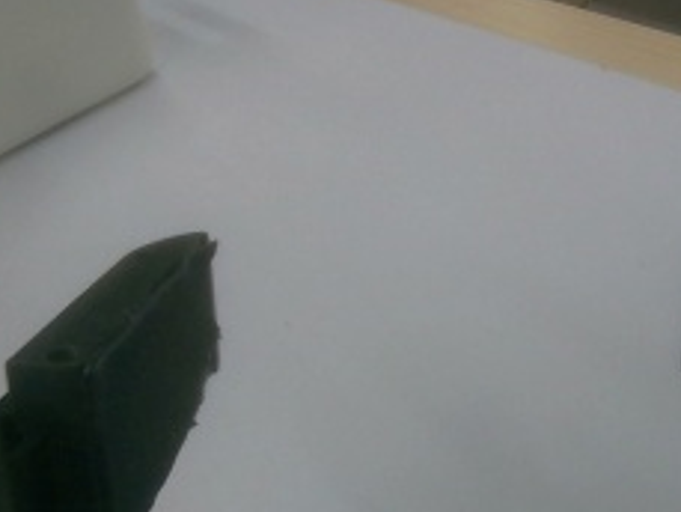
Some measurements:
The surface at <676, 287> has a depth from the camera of 24.1 centimeters.
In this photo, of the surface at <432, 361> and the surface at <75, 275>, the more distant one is the surface at <75, 275>.
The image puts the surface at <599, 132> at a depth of 31.0 centimeters.
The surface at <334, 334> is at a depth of 24.6 centimeters.
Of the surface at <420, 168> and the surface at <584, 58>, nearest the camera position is the surface at <420, 168>.
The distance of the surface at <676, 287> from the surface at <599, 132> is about 10.1 centimeters.
